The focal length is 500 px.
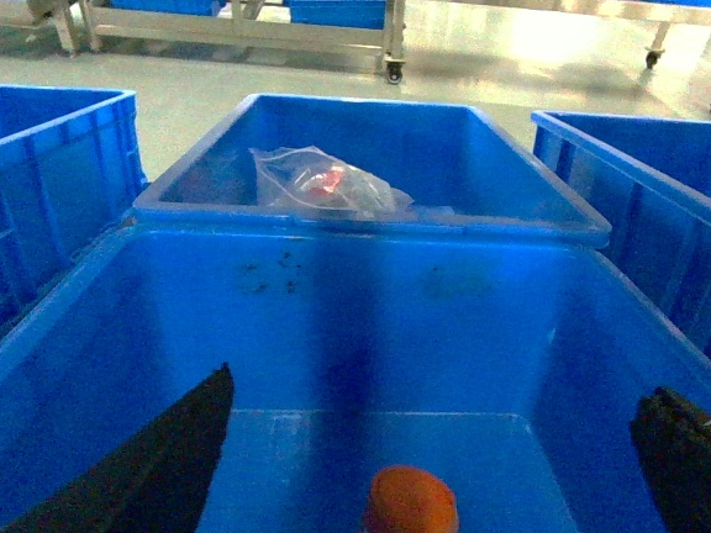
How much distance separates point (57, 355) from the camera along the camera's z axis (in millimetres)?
240

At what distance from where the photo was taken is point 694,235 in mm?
408

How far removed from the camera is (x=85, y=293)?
0.876 feet

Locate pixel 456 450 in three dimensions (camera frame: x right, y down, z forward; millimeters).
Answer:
(77, 141, 369)

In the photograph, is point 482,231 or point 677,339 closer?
point 677,339

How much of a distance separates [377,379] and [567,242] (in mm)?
173

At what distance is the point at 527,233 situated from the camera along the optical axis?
34.4cm

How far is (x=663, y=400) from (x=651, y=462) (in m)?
0.013

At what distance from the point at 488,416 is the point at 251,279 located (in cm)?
22.0

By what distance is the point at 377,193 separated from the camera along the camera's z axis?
1.901 feet

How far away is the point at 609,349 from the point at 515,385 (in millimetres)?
104

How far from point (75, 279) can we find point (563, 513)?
337 millimetres

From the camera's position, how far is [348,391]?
15.30 inches

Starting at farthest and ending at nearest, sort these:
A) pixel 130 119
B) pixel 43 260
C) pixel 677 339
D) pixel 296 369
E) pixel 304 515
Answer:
pixel 130 119 > pixel 43 260 > pixel 296 369 > pixel 304 515 > pixel 677 339

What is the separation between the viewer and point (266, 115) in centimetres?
74.9

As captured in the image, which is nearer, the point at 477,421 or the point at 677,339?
the point at 677,339

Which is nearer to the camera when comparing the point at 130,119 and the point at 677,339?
the point at 677,339

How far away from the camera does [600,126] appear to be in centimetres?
77.6

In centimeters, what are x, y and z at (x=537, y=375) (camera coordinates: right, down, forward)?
(14.2, 8.5, 37.9)

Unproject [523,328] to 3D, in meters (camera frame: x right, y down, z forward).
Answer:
(0.126, 0.047, 0.365)

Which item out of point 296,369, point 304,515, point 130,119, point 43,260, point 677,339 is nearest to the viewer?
point 677,339

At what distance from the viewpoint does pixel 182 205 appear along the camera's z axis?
34.9 cm

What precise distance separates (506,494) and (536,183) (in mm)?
290
